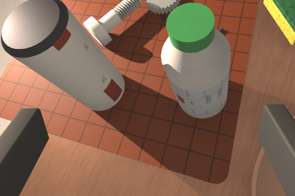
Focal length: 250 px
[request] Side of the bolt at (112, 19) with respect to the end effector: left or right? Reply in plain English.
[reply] The lateral correction needed for the bolt at (112, 19) is to the left.
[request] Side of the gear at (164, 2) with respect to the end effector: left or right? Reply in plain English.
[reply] The lateral correction needed for the gear at (164, 2) is to the right.
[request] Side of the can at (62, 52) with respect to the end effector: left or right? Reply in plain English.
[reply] The lateral correction needed for the can at (62, 52) is to the left.
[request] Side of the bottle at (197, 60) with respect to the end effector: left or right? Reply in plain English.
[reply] The lateral correction needed for the bottle at (197, 60) is to the right.
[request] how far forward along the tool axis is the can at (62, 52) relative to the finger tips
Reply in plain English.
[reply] Moving straight along its axis, the tool tip reaches the level of the can at (62, 52) after 3.5 in.
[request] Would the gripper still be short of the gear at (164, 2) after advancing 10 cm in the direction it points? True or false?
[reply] True.
